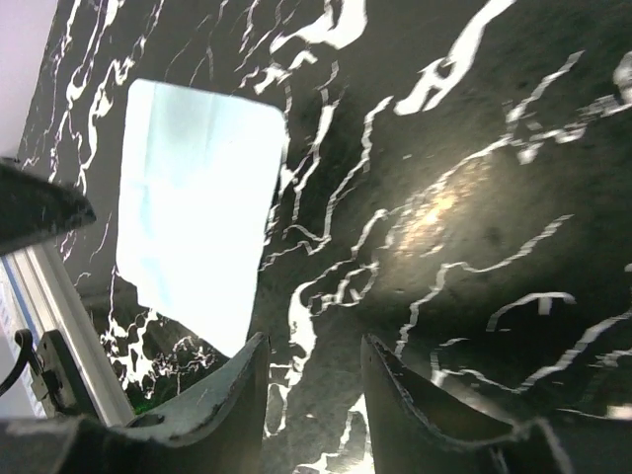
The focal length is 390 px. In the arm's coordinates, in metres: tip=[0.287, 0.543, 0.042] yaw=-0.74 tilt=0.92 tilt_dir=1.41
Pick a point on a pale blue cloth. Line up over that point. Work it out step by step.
Pale blue cloth: pixel (202, 150)
Where the gripper would land: (348, 278)
Offset right in the image ≈ -0.090 m
Offset up in the image ≈ 0.060 m
Image right, in the arm's axes = (cos(yaw), sin(yaw)) = (cos(-0.74), sin(-0.74)) = (0.738, -0.674)
Image up, in the arm's axes = (-sin(yaw), cos(yaw)) = (0.674, 0.738)
Move = offset right · image right + offset up · image up = -0.090 · (0.738, -0.674) + 0.060 · (0.674, 0.738) = (-0.026, 0.105) m
Goal = tip + move = (0.287, 0.543) + (-0.026, 0.105) = (0.261, 0.648) m
Distance to move = √((-0.026)² + 0.105²) = 0.108 m
Lined up before moving (within 0.02 m)? 0.108 ≥ 0.02, so no
